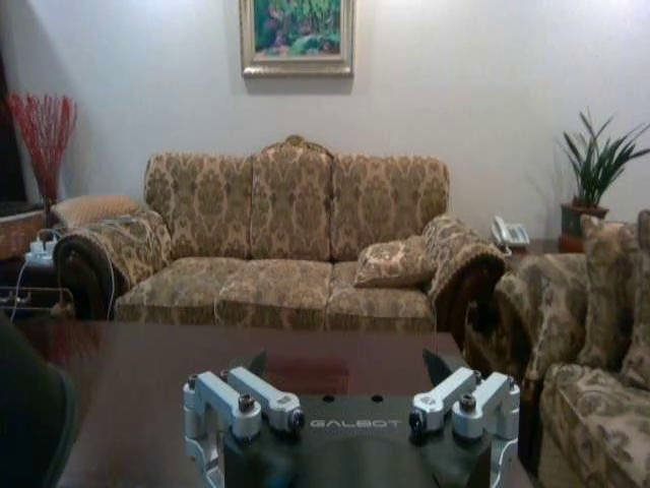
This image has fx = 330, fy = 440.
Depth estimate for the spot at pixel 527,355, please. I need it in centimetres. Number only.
138.7
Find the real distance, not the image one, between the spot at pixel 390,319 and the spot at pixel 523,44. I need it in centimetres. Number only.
178.2
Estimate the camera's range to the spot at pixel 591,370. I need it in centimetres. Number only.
113.3
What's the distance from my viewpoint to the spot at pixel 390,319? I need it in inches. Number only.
62.3
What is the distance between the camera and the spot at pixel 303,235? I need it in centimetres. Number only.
217.9
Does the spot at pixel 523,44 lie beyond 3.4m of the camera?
no
